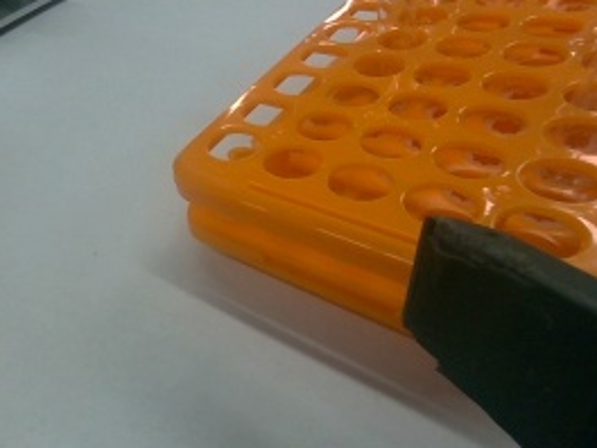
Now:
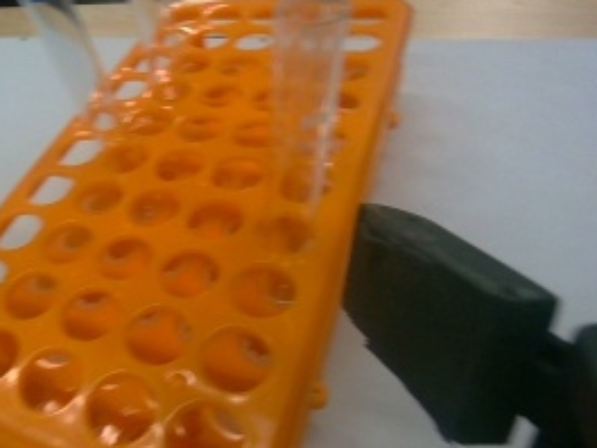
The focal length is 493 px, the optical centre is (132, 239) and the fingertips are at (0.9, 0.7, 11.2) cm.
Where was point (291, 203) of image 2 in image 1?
out of view
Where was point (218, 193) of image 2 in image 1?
[514, 67]
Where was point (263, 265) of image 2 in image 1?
[578, 120]
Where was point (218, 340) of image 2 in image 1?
[531, 170]
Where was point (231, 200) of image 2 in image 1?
[531, 72]
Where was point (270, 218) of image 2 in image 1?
[581, 86]
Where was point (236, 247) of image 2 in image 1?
[543, 106]
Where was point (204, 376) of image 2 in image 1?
[526, 190]
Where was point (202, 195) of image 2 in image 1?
[495, 68]
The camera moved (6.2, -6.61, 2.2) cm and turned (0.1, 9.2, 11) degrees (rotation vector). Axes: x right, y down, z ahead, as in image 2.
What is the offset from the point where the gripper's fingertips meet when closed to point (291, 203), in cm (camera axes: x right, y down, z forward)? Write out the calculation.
Same point in image 1: out of view, so can't triangulate
Depth ≈ 15.7 cm
Right of the camera = (x − centre x) × depth ÷ focal length = (291 − 132) × 15.7 ÷ 493 = 5.1 cm
Down from the camera = (y − centre y) × depth ÷ focal length = (203 − 239) × 15.7 ÷ 493 = -1.1 cm
Offset = (right, down, depth) − fingertips = (5.1, -1.1, 15.7) − (0.9, 0.7, 11.2) = (4.2, -1.8, 4.5) cm
Would the fingertips close on that exact spot? no
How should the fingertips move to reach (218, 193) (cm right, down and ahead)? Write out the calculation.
Same point in image 1: (514, 67)
Lens distortion: small
With the camera's turn undone = (514, 67) rotated by (-0.1, -9.2, -11) degrees = (366, 28)
Shift in y = 28 − 193 = -165 px
Pixels from centre = 28 − 239 = -211 px
Depth = (focal length × move down − pixels from centre × move ahead) ÷ shift = (493 × (-6.61) − (-211) × 2.2) ÷ (-165) = (-3258.73 − (-464.2)) ÷ (-165) = -2794.53 ÷ (-165) = 16.9 cm
Right of the camera = (x − centre x) × depth ÷ focal length = (218 − 132) × 16.9 ÷ 493 = 2.9 cm
Down from the camera = (y − centre y) × depth ÷ focal length = (193 − 239) × 16.9 ÷ 493 = -1.6 cm
Offset = (right, down, depth) − fingertips = (2.9, -1.6, 16.9) − (0.9, 0.7, 11.2) = (2.0, -2.3, 5.7) cm
Would the fingertips close on that exact spot? no
